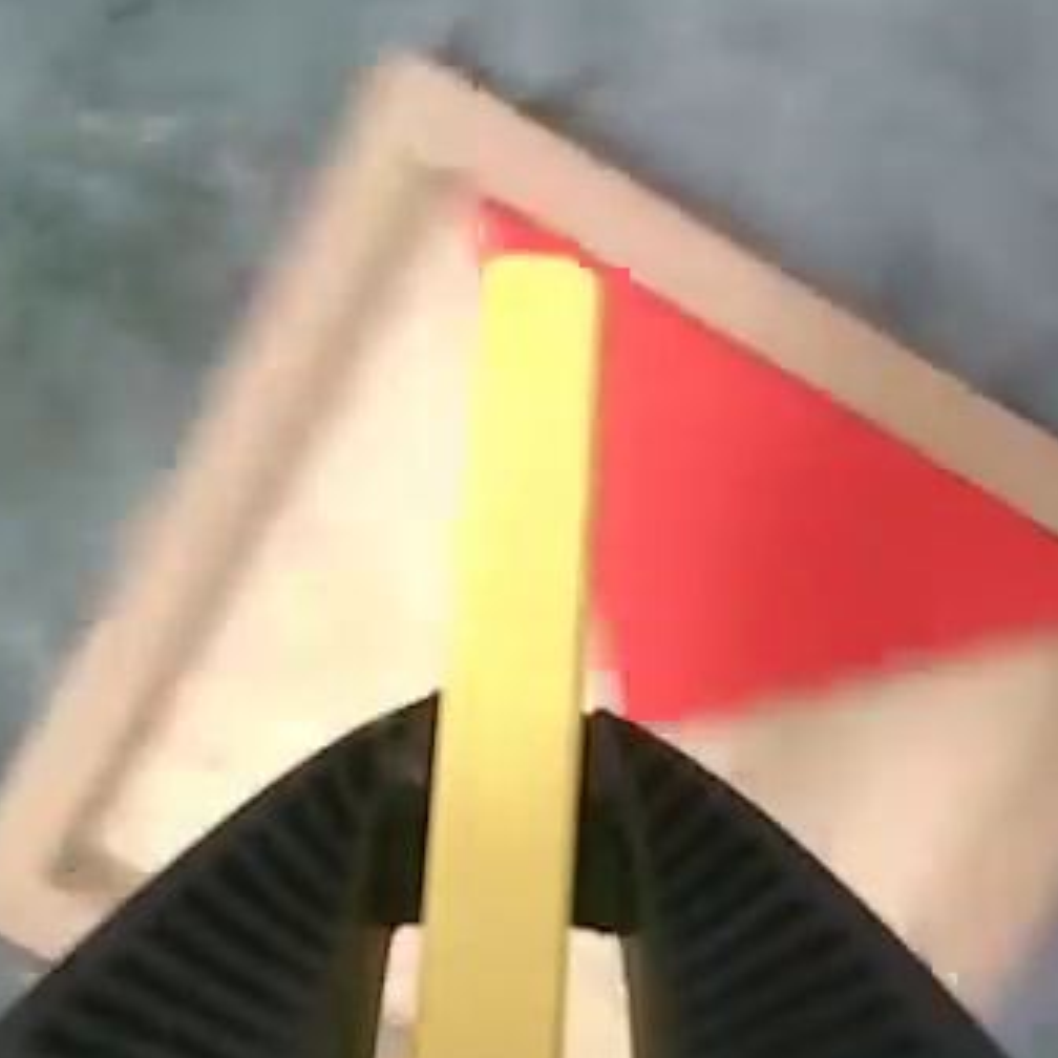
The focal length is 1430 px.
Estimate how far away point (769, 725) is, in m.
0.187
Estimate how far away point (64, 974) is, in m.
0.091
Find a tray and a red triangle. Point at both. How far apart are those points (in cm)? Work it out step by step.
Tray: pixel (168, 615), depth: about 17.7 cm
Red triangle: pixel (788, 521), depth: about 17.3 cm
Gap in the image plane: about 7.7 cm
Depth gap = 17.7 - 17.3 = 0.4 cm
Straight-line distance = sqrt(gap in the image plane^2 + depth gap^2) = sqrt(7.7^2 + 0.4^2) = 7.7 cm
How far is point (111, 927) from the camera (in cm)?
9.5
